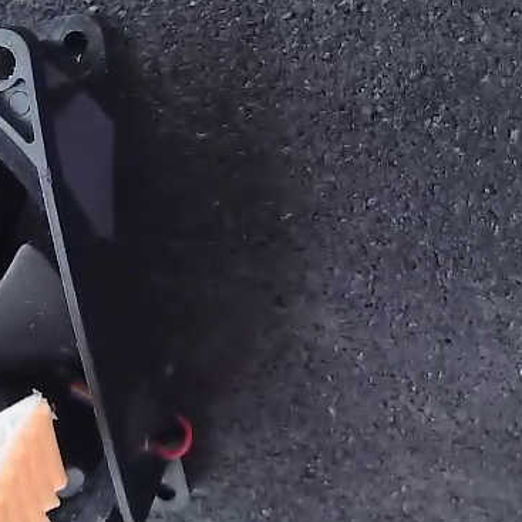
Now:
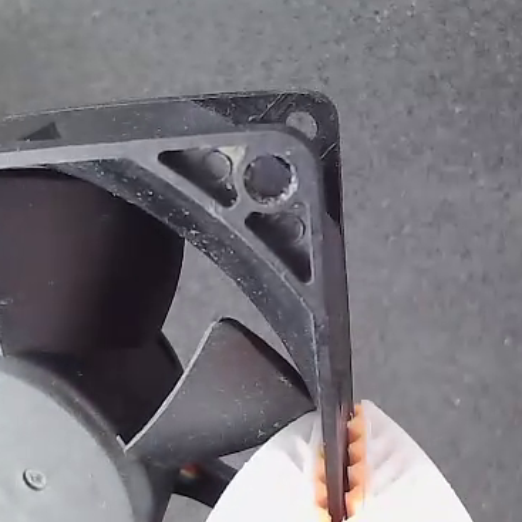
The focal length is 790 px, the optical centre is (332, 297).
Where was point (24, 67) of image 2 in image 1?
out of view
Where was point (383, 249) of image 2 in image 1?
hidden
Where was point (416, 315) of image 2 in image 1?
hidden
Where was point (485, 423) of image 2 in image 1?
out of view
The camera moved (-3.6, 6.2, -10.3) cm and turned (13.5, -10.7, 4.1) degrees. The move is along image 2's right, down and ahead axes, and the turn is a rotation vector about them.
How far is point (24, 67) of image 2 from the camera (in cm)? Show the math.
In image 1: out of view, so can't triangulate
Depth ≈ 25.3 cm
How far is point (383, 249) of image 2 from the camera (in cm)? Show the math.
In image 1: hidden, so can't triangulate
Depth ≈ 24.1 cm
